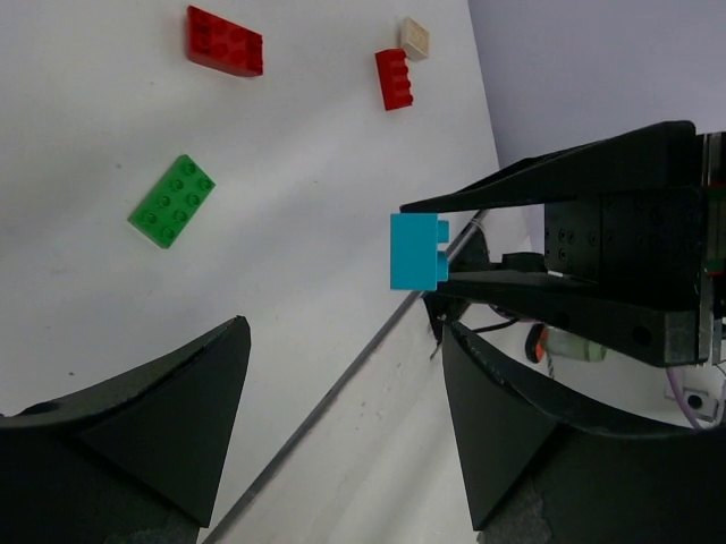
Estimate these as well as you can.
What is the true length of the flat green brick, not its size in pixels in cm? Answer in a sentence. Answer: The actual length of the flat green brick is close to 6.4 centimeters.
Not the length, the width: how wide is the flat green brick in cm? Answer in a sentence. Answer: The flat green brick is roughly 3.3 centimeters across.
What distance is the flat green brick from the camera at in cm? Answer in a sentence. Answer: The flat green brick appears at a camera distance of 31.4 centimeters.
